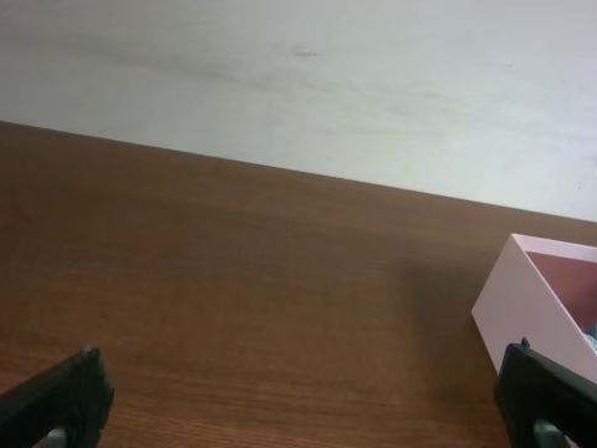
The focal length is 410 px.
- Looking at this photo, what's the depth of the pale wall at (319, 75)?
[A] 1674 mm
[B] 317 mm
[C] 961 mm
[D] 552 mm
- D
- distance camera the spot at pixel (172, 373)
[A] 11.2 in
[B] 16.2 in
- A
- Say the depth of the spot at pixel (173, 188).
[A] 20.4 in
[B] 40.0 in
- A
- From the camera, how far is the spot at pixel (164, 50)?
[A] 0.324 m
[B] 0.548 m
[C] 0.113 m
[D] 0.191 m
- B
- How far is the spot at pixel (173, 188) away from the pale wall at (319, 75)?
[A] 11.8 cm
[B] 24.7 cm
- B
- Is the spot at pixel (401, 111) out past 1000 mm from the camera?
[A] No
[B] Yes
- A
